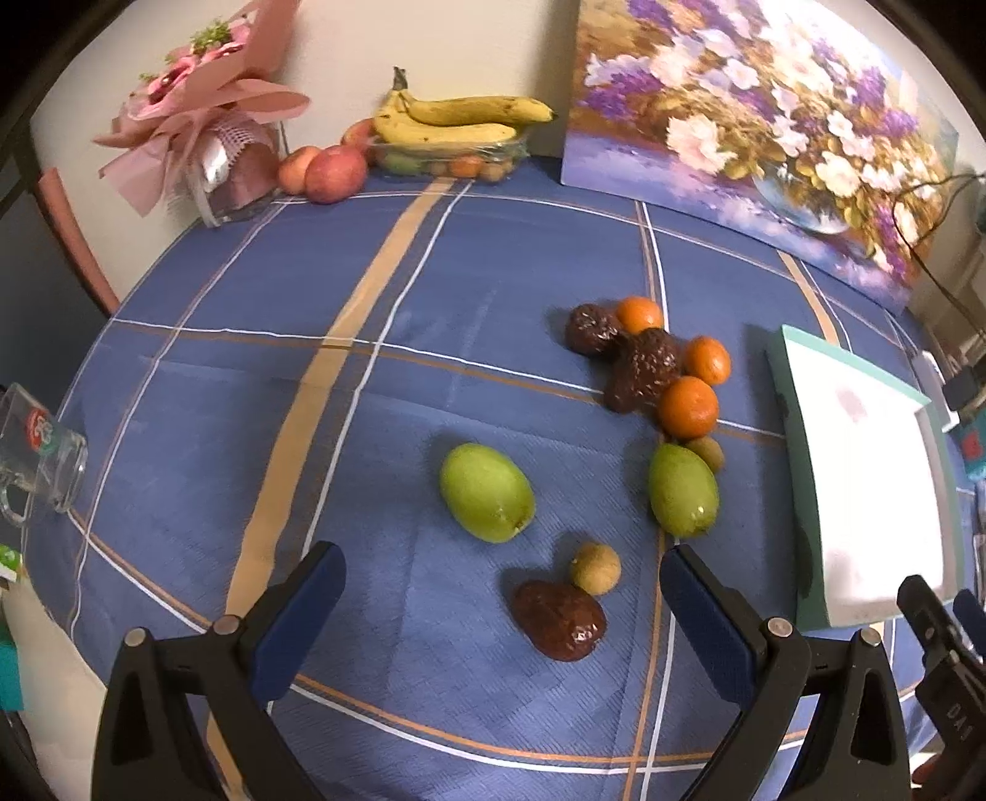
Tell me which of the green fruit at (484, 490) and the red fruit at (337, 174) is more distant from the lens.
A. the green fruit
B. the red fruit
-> B
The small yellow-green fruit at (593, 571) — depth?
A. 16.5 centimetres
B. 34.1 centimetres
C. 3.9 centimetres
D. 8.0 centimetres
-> A
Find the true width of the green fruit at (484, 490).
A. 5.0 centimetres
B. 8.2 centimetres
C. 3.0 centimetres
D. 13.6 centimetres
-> A
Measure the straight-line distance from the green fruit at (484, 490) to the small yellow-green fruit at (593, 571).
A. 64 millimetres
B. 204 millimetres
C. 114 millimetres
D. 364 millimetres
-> A
